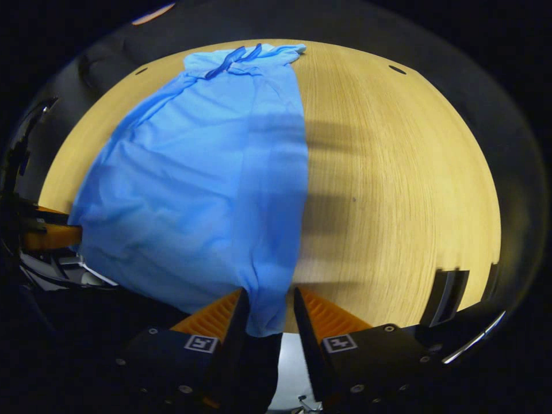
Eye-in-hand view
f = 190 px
Guess how far point <178, 175> is from the lens. -> Around 15.3 cm
Guess how far point <299, 85> is from the lens. -> Around 21.4 cm
Guess how far point <332, 209> is from the lens. -> Around 15.2 cm
Guess how far point <394, 137> is from the lens. -> Around 18.1 cm
Guess how far point <318, 301> is from the lens. -> Around 11.1 cm
Guess how far point <308, 123> is from the lens. -> Around 18.5 cm
